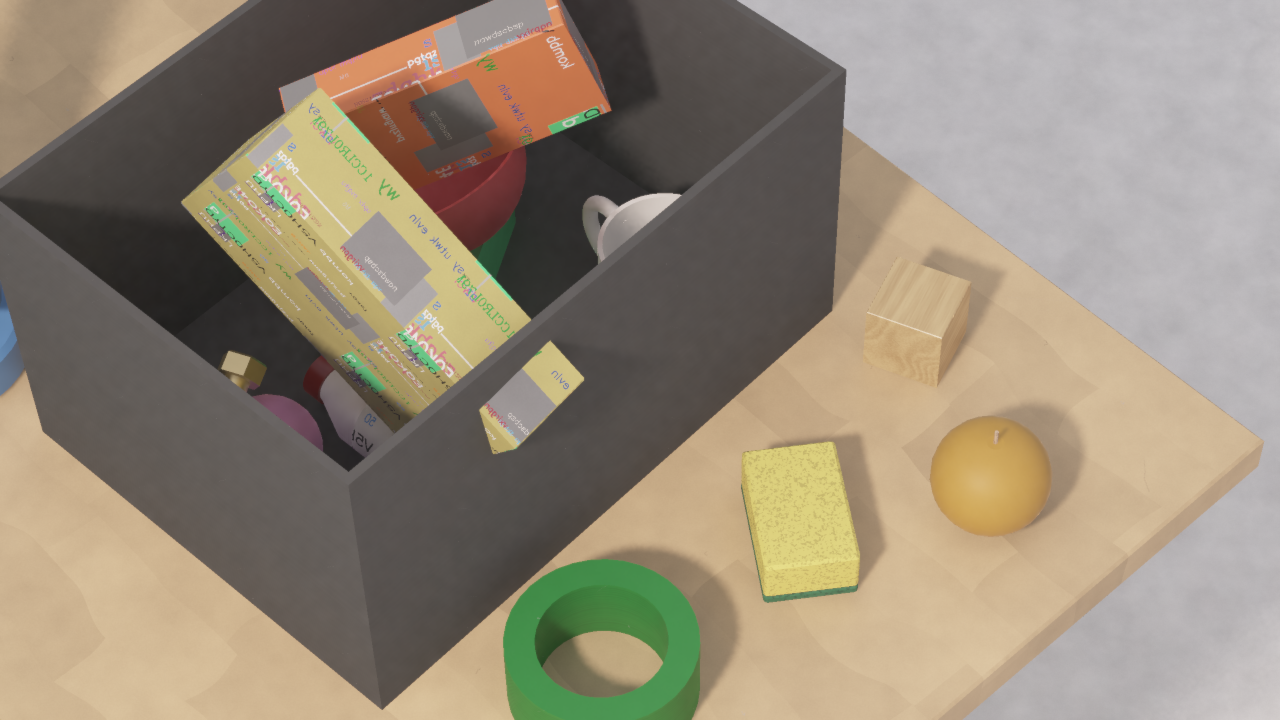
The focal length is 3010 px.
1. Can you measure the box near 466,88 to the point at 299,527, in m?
0.28m.
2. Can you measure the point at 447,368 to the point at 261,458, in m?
0.11m.
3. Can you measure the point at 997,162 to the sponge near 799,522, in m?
1.41m.
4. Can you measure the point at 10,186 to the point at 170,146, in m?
0.12m.
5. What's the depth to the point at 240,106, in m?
1.82m.
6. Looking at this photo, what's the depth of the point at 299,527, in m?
1.65m.
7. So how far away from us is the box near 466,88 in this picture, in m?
1.75m.
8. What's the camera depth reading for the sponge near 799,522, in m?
1.76m.
